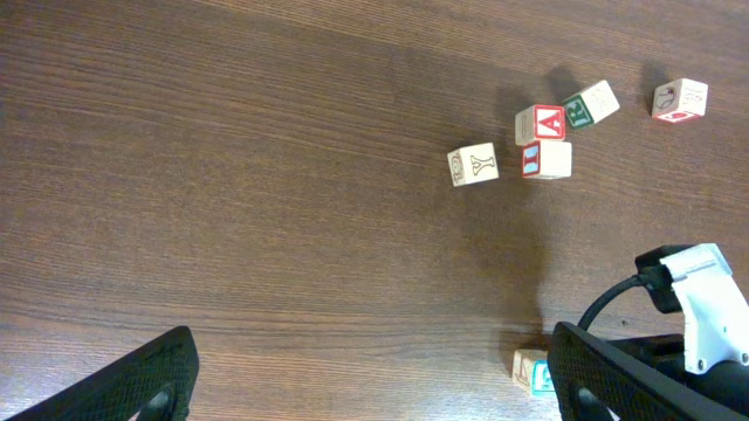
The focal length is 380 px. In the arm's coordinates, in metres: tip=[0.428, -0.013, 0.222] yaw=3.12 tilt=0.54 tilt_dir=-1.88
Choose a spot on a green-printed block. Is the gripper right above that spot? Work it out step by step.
Green-printed block: pixel (576, 110)
Spot straight below the gripper: (327, 265)
Error right in the picture ≈ 0.223 m
Error up in the picture ≈ 0.144 m
Picture right, in the arm's axes = (cos(yaw), sin(yaw)) = (cos(3.12), sin(3.12)) = (-1.000, 0.022)
Picture up, in the arm's axes = (-sin(yaw), cos(yaw)) = (-0.022, -1.000)
Move = error right * picture right + error up * picture up = 0.223 * (-1.000, 0.022) + 0.144 * (-0.022, -1.000) = (-0.226, -0.139) m
Goal = tip + move = (0.428, -0.013) + (-0.226, -0.139) = (0.202, -0.152) m
Distance to move = sqrt((-0.226)^2 + (-0.139)^2) = 0.265 m
Lined up (within 0.02 m)? 0.265 >= 0.02, so no
